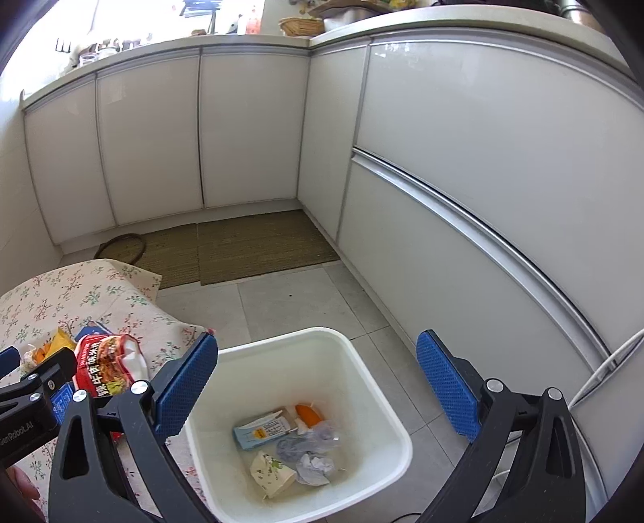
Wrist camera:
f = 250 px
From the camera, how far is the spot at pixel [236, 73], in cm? I'd estimate 63 cm.
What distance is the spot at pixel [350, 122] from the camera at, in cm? Looks like 58 cm.
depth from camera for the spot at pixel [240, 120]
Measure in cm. Maybe 75 cm.
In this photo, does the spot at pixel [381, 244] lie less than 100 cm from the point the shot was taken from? yes
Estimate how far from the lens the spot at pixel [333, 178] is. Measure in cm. Depth: 73 cm.
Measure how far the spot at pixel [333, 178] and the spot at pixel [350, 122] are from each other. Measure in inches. Estimated: 8 in.
